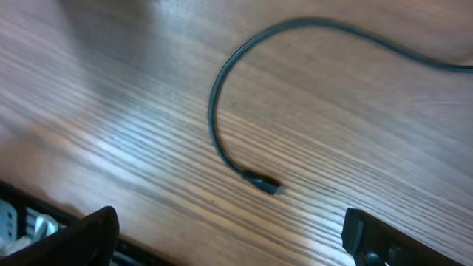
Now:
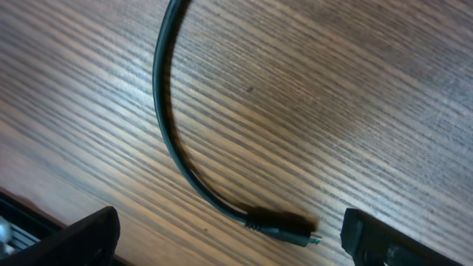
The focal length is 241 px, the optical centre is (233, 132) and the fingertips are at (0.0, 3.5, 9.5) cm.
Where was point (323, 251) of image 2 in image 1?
[288, 200]
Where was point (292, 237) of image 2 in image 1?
[268, 186]
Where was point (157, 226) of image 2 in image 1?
[178, 206]
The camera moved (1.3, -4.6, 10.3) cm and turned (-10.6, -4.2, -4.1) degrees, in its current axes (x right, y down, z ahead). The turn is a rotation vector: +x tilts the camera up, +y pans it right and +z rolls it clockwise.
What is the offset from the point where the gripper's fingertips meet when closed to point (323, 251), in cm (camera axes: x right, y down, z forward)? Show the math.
Match in image 1: (288, 200)
Lens distortion: small
Corrected for the turn = (288, 200) rotated by (10.6, 4.2, 4.1) degrees = (301, 159)
Parallax in y = 159 - 251 = -92 px
Pixels from centre = 159 - 132 = 27 px
Depth = (focal length × move down - pixels from centre × move ahead) / parallax = (241 × (-4.6) - 27 × 10.3) / (-92) = (-1108.6 - 278.1) / (-92) = -1386.7 / (-92) = 15.1 cm
Right of the camera ≈ 5.7 cm
Down from the camera ≈ 7.6 cm
From the fingertips = (right, down, depth) - fingertips = (5.7, 7.6, 15.1) - (0.0, 3.5, 9.5) = (5.7, 4.1, 5.6) cm
Between the fingers? no
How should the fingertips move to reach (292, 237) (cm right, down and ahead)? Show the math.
Match in image 1: (268, 186)
Lens distortion: small
Corrected for the turn = (268, 186) rotated by (10.6, 4.2, 4.1) degrees = (283, 144)
Parallax in y = 144 - 237 = -93 px
Pixels from centre = 144 - 132 = 12 px
Depth = (focal length × move down - pixels from centre × move ahead) / parallax = (241 × (-4.6) - 12 × 10.3) / (-93) = (-1108.6 - 123.6) / (-93) = -1232.2 / (-93) = 13.2 cm
Right of the camera = (x - centre x) × depth / focal length = (292 - 233) × 13.2 / 241 = 3.2 cm
Down from the camera = (y - centre y) × depth / focal length = (237 - 132) × 13.2 / 241 = 5.8 cm
From the fingertips = (right, down, depth) - fingertips = (3.2, 5.8, 13.2) - (0.0, 3.5, 9.5) = (3.2, 2.3, 3.7) cm
Between the fingers? no
